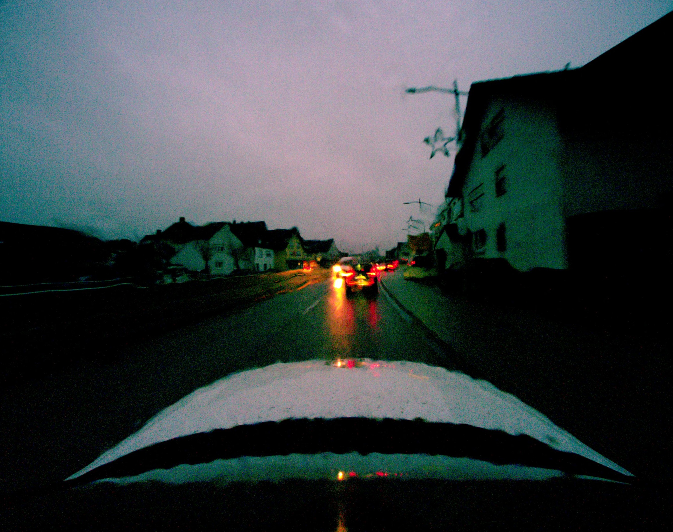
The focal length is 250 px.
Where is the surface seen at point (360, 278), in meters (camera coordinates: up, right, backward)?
(-0.71, 1.01, -13.27)

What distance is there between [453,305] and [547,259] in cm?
470

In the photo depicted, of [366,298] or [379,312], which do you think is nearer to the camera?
[379,312]

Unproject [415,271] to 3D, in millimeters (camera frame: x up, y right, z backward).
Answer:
(-606, 6438, -21953)

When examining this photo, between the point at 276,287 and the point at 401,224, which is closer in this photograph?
the point at 276,287

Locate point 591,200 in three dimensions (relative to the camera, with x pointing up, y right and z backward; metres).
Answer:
(2.17, 8.54, -8.60)

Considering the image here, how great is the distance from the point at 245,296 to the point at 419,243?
15.7m

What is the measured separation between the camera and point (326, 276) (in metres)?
31.4

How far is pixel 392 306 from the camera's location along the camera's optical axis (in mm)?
9118

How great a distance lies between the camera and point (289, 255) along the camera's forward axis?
68759 millimetres

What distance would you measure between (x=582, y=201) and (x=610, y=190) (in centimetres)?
89

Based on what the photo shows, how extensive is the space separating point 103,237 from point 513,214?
2322 centimetres

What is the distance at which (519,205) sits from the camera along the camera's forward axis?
37.2ft

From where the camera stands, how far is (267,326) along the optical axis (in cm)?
675

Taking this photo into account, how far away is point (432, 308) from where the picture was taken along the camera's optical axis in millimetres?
8237

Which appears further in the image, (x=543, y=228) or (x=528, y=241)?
(x=528, y=241)

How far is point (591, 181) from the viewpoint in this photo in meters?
8.59

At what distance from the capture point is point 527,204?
10.7 metres

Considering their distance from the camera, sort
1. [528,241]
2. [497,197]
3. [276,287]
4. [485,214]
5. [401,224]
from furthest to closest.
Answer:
[401,224]
[276,287]
[485,214]
[497,197]
[528,241]

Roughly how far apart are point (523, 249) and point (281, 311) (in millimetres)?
10762

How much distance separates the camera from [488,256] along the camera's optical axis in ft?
48.9

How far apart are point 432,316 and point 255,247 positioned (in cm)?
5342

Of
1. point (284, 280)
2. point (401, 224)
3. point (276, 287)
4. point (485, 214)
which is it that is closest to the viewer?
point (485, 214)
